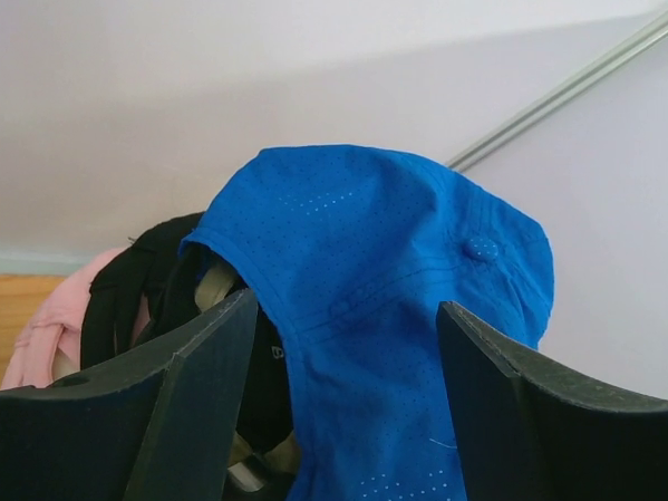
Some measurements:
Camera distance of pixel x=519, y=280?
About 20.3 cm
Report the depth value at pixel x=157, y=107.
About 47.6 cm
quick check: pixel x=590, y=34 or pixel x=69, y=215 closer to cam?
Pixel x=69, y=215
